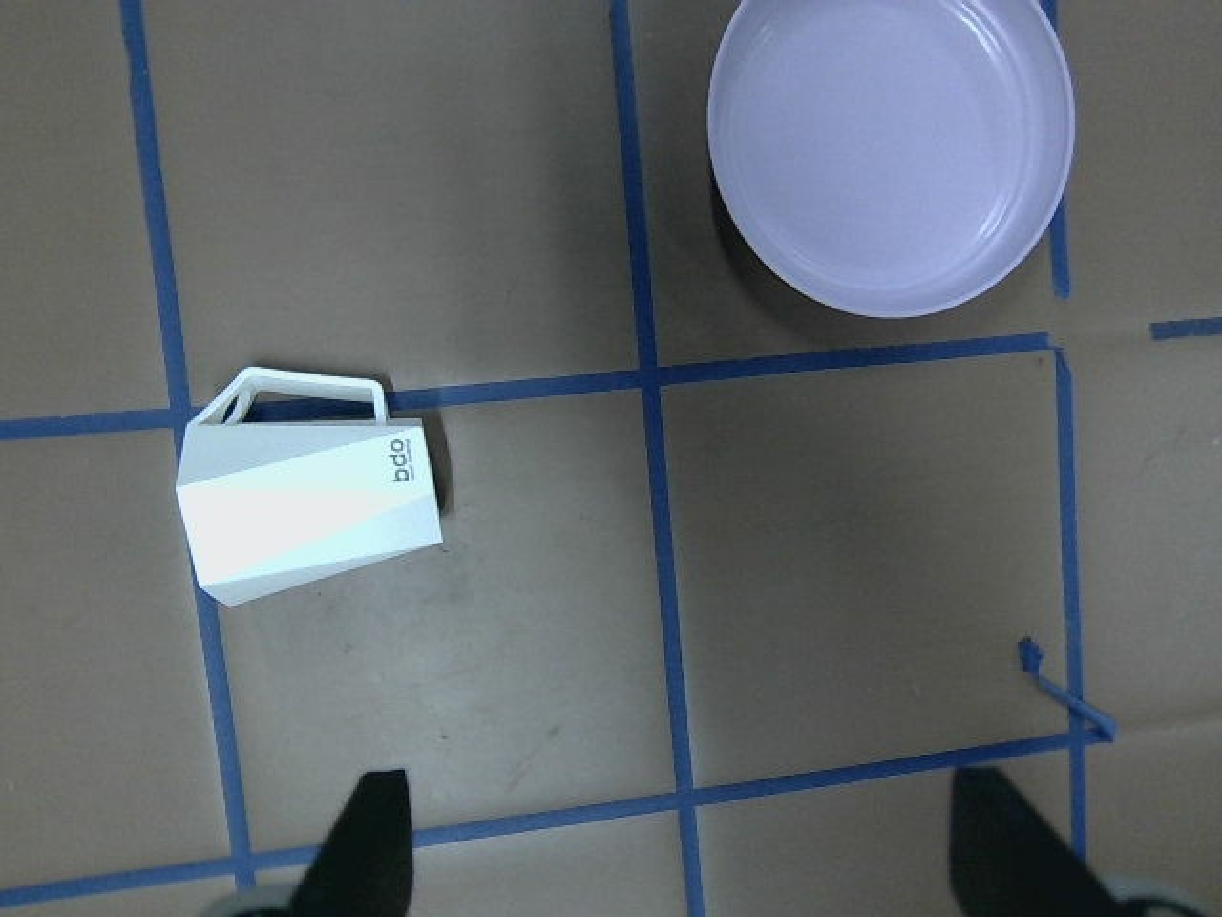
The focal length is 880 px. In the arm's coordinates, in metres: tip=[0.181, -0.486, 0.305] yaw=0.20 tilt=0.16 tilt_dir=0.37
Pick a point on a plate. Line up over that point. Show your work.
Plate: pixel (892, 134)
Where the gripper would land: (544, 523)
Gap right in the image ≈ 0.191 m
Gap up in the image ≈ 0.209 m
Image right, in the arm's axes = (cos(yaw), sin(yaw)) = (cos(0.20), sin(0.20)) = (0.980, 0.199)
Image up, in the arm's axes = (-sin(yaw), cos(yaw)) = (-0.199, 0.980)
Move = gap right × image right + gap up × image up = 0.191 × (0.980, 0.199) + 0.209 × (-0.199, 0.980) = (0.146, 0.243) m
Target = tip + move = (0.181, -0.486) + (0.146, 0.243) = (0.327, -0.243) m
Length of the move = √(0.146² + 0.243²) = 0.283 m
Already lined up (within 0.02 m)? 0.283 ≥ 0.02, so no
